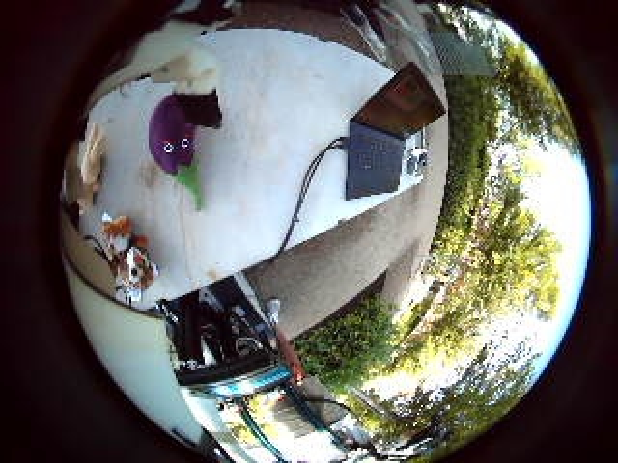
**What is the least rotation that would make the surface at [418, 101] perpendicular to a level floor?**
33 degrees

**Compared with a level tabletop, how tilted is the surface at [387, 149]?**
1 degree

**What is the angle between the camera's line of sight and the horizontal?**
49 degrees

